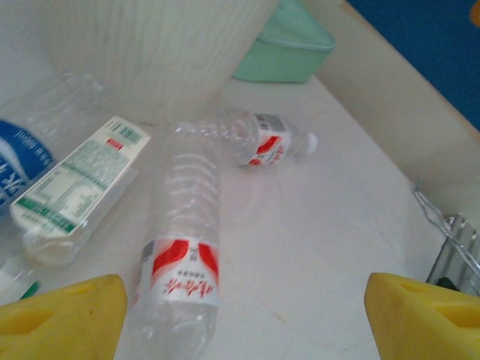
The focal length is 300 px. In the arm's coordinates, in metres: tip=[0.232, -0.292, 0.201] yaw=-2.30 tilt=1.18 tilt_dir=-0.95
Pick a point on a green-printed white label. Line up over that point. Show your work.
Green-printed white label: pixel (55, 206)
Where the gripper would land: (143, 355)
Error right in the picture ≈ -0.081 m
Error up in the picture ≈ 0.080 m
Picture right, in the arm's axes = (cos(yaw), sin(yaw)) = (cos(-2.30), sin(-2.30)) = (-0.666, -0.746)
Picture up, in the arm's axes = (-sin(yaw), cos(yaw)) = (0.746, -0.666)
Move = error right × picture right + error up × picture up = -0.081 × (-0.666, -0.746) + 0.080 × (0.746, -0.666) = (0.114, 0.007) m
Goal = tip + move = (0.232, -0.292) + (0.114, 0.007) = (0.346, -0.285) m
Distance to move = √(0.114² + 0.007²) = 0.114 m
Already lined up (within 0.02 m)? 0.114 ≥ 0.02, so no
